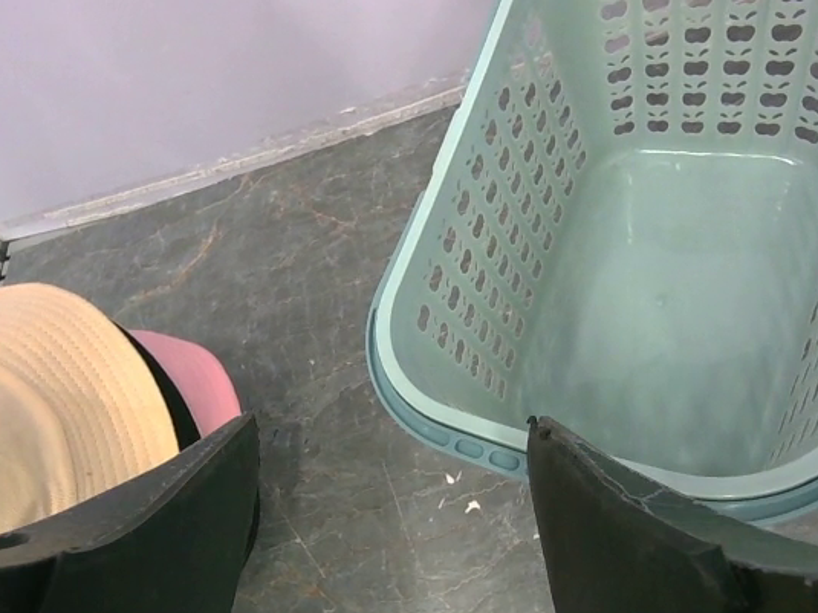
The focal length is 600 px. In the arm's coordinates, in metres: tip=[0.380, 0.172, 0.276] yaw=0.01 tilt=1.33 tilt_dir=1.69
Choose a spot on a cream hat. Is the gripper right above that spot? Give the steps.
Cream hat: at (40, 411)
Going straight down, the gripper lands at: (572, 551)
Offset right in the image ≈ -0.212 m
Offset up in the image ≈ 0.054 m
Image right, in the arm's axes = (cos(yaw), sin(yaw)) = (cos(0.01), sin(0.01)) = (1.000, 0.010)
Image up, in the arm's axes = (-sin(yaw), cos(yaw)) = (-0.010, 1.000)
Move = offset right · image right + offset up · image up = -0.212 · (1.000, 0.010) + 0.054 · (-0.010, 1.000) = (-0.213, 0.052) m
Goal = tip + move = (0.380, 0.172) + (-0.213, 0.052) = (0.167, 0.224) m
Distance to move = √((-0.213)² + 0.052²) = 0.219 m
Lined up (within 0.02 m)? 0.219 ≥ 0.02, so no
